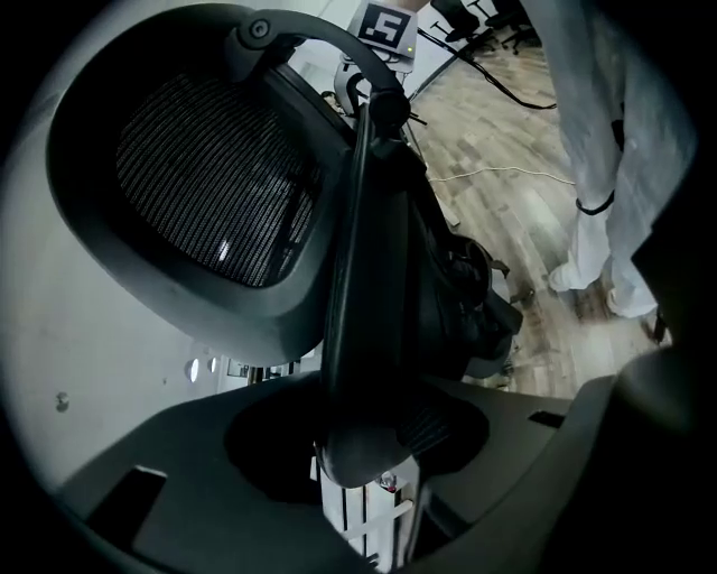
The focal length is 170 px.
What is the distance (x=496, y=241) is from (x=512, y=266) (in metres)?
0.18

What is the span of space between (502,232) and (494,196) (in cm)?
27.7

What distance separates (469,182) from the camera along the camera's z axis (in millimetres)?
1021

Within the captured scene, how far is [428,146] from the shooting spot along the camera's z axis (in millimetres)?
1478

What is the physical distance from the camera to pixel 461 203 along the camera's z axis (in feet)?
3.52

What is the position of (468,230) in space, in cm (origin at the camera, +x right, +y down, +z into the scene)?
(75.4, -37.9, 99.8)

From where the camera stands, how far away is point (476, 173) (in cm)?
97.8

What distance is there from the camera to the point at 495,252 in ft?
2.71

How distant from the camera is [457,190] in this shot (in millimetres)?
1113

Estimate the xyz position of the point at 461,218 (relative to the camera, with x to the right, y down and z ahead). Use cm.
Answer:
(74.4, -49.2, 106.1)

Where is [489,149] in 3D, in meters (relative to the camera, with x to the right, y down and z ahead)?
(1.010, -1.053, 0.888)

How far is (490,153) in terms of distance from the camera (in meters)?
0.88

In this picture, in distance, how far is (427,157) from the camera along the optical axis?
4.798ft

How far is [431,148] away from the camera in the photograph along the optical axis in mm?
1426
